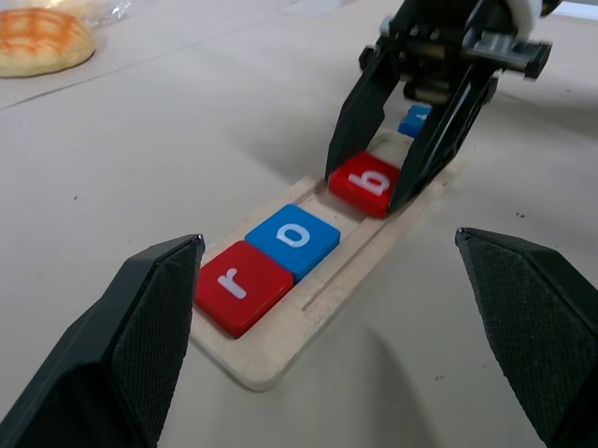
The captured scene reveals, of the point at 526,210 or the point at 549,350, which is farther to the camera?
the point at 526,210

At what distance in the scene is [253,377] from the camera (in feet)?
0.403

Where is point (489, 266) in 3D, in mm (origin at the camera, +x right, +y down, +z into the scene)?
(46, 10, 89)

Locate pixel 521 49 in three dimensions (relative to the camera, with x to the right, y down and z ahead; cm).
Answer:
(9.3, -7.3, 15.3)

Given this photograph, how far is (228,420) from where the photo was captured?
11.3cm

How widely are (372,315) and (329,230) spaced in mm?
42

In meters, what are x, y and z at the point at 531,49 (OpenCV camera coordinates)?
(0.096, -0.072, 0.152)

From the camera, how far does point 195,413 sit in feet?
0.375

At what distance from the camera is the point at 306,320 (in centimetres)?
13.8

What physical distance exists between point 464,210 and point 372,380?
0.105m

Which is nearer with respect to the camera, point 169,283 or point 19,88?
point 169,283

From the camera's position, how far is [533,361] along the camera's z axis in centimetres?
7.2

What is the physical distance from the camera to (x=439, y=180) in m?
0.200

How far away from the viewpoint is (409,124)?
23.3 centimetres

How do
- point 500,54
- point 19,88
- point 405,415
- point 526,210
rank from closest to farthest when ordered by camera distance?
1. point 405,415
2. point 500,54
3. point 526,210
4. point 19,88

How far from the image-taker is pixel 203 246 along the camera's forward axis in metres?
0.107

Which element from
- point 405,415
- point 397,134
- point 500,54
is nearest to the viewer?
point 405,415

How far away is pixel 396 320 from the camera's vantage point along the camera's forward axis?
141 mm

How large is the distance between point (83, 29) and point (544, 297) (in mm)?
400

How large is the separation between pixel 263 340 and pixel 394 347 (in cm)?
4.7

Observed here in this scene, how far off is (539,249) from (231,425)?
0.320 feet
